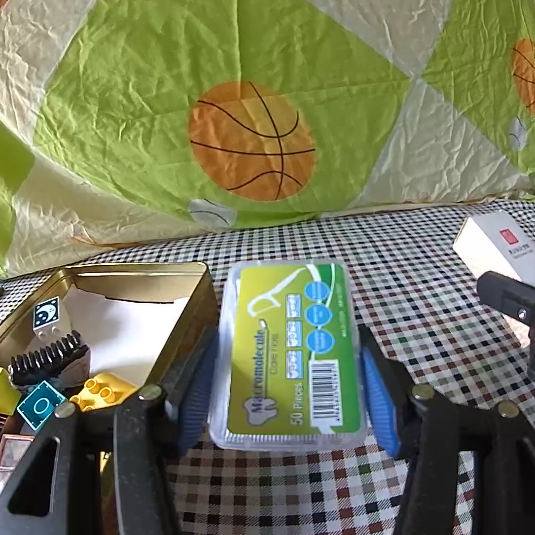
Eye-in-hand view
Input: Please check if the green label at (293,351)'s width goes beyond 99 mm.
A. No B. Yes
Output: A.
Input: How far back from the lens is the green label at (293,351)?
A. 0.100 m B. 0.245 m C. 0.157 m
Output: A.
